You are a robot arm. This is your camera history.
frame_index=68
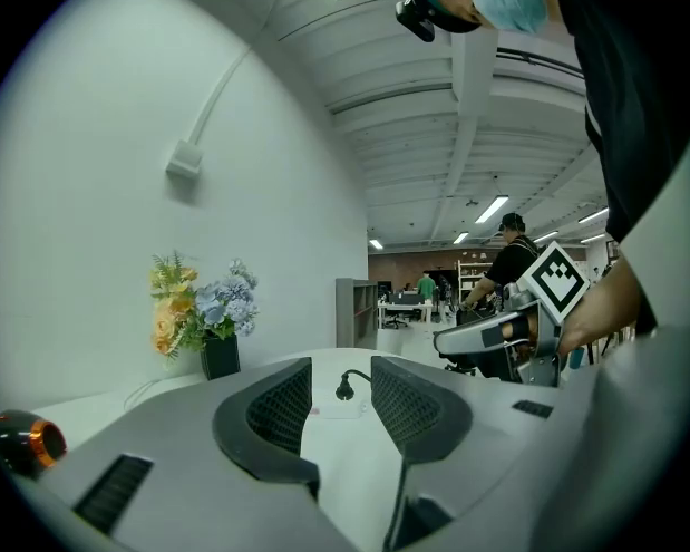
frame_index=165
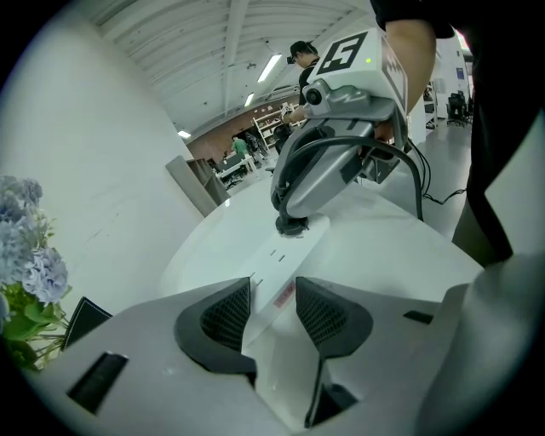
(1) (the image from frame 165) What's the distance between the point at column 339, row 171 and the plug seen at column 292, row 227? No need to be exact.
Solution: roughly 66 mm
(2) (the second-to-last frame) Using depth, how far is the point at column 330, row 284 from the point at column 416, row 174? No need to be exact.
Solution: That's roughly 2389 mm.
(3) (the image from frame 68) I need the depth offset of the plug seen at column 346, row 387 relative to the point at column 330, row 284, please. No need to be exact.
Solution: Close to -895 mm.
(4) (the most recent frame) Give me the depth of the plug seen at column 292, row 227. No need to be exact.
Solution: Close to 126 mm.
